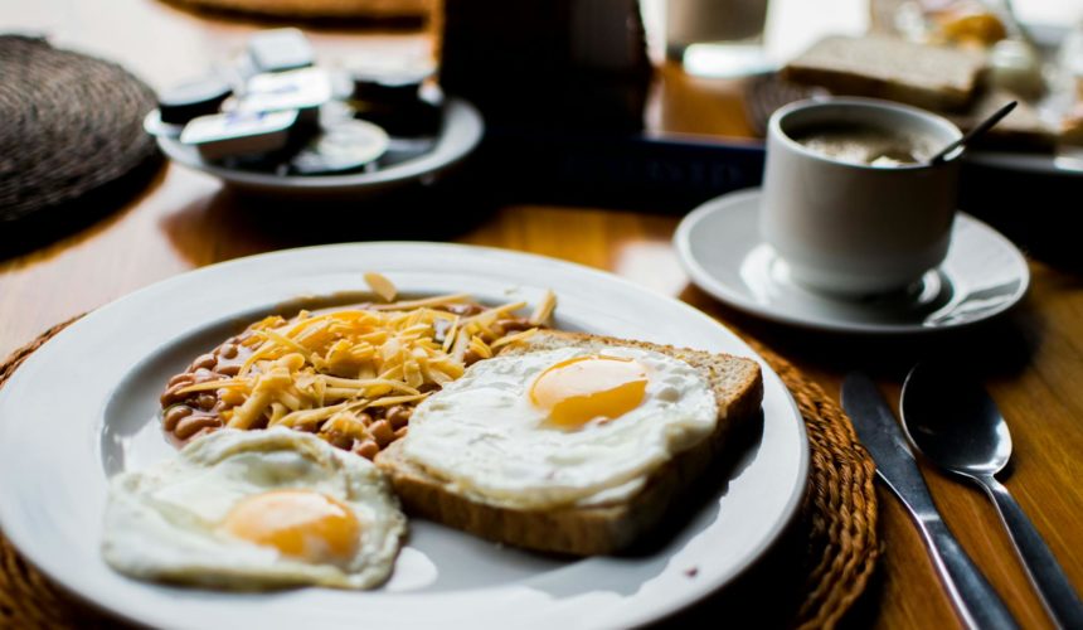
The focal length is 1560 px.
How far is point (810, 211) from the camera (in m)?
0.617
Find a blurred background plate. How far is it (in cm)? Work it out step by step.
Pixel: (353, 184)
Endpoints: (171, 159), (479, 141)
Apparent span = sqrt((479 - 171)**2 + (159 - 141)**2) = 309 px
True span ~ 13.5 cm
Depth = focal length * true span / apparent span = 1560 * 13.5 / 309 = 68.2 cm
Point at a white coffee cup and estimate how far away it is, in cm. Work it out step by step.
Pixel: (856, 199)
Endpoints: (768, 151), (947, 247)
Apparent span = sqrt((947 - 768)**2 + (247 - 151)**2) = 203 px
True span ~ 8.0 cm
Depth = focal length * true span / apparent span = 1560 * 8.0 / 203 = 61.5 cm
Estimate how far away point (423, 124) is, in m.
0.742
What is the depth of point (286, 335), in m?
0.558
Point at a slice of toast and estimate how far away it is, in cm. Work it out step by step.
Pixel: (595, 515)
Endpoints: (417, 515), (761, 402)
Apparent span = sqrt((761 - 417)**2 + (515 - 402)**2) = 362 px
True span ~ 11.2 cm
Depth = focal length * true span / apparent span = 1560 * 11.2 / 362 = 48.3 cm
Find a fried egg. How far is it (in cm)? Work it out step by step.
Pixel: (561, 425)
Endpoints: (402, 447), (714, 402)
Apparent span = sqrt((714 - 402)**2 + (447 - 402)**2) = 315 px
True span ~ 10.2 cm
Depth = focal length * true span / apparent span = 1560 * 10.2 / 315 = 50.5 cm
